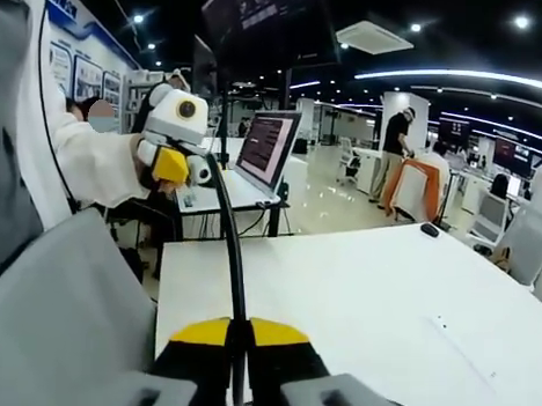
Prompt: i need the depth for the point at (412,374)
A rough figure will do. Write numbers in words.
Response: thirty centimetres

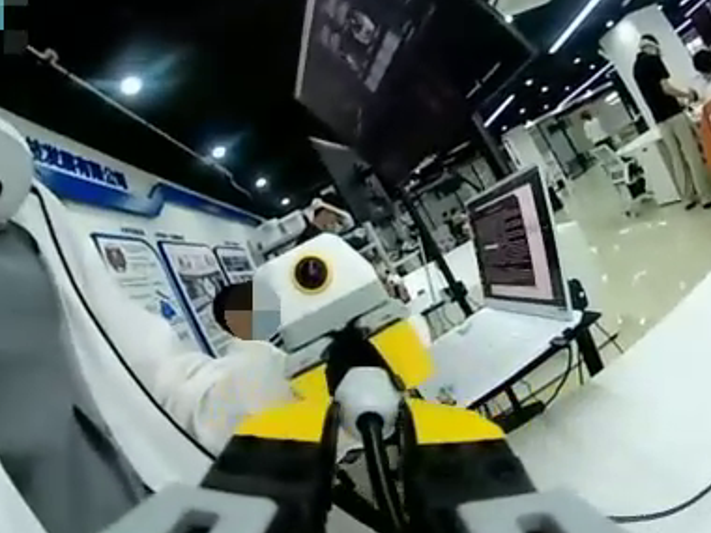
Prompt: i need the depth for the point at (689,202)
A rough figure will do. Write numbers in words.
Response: two hundred sixty-seven centimetres

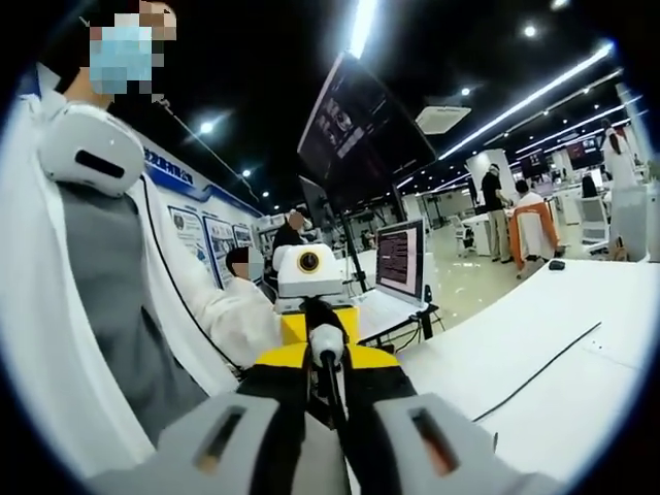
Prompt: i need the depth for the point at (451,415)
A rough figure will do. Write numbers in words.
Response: four centimetres

